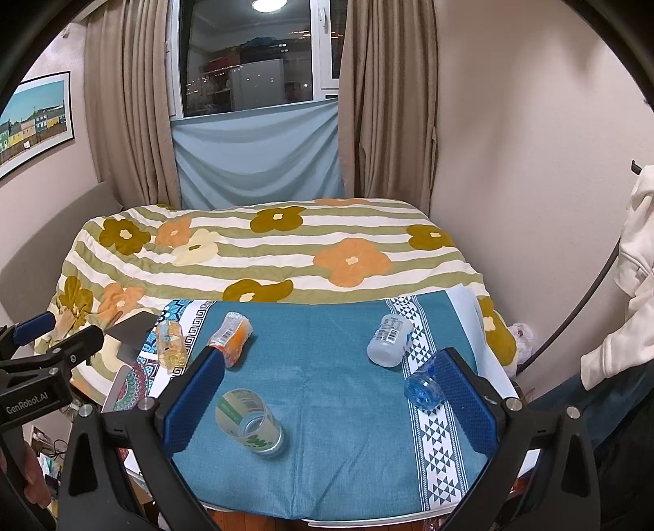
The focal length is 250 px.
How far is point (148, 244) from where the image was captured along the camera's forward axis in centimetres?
104.9

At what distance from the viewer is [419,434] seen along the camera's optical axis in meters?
0.298

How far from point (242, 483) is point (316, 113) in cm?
163.1

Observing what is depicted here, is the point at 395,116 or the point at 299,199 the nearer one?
the point at 395,116

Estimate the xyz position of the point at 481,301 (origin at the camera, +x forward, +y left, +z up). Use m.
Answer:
(0.655, -0.462, -0.067)

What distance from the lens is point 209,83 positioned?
1085 mm

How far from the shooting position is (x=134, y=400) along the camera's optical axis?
0.318 m

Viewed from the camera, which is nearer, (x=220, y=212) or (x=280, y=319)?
(x=280, y=319)

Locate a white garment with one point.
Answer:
(630, 286)

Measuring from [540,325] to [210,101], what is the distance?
2.007 metres

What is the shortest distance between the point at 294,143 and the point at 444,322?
1.370 m

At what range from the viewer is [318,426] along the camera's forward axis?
0.319 meters

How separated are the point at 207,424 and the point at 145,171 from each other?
155.9cm

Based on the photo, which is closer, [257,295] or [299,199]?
[257,295]

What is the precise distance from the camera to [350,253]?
966 mm

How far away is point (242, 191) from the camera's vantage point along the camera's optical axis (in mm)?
1522

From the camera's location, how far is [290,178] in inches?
59.64

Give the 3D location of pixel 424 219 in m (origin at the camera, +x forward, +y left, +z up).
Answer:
(1.207, -0.497, 0.309)
